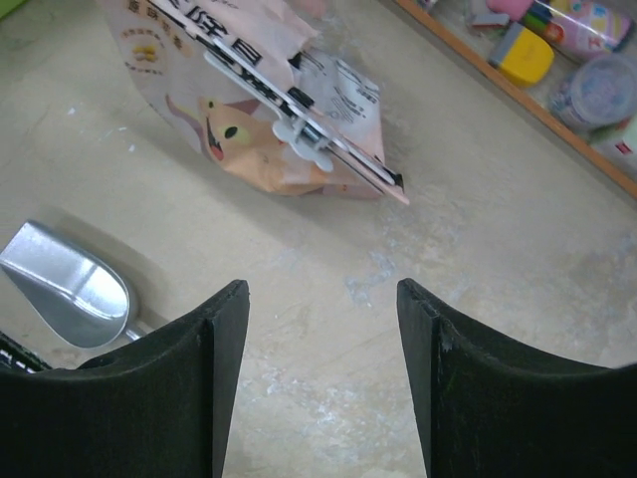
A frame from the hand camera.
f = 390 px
Would the bag seen at x=164, y=37 be on the right or left hand side of a person facing the camera head-on? Format: JSON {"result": "right"}
Which border of the frame, left or right, lies nearest the bag seen at x=164, y=37? Format: JSON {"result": "left"}
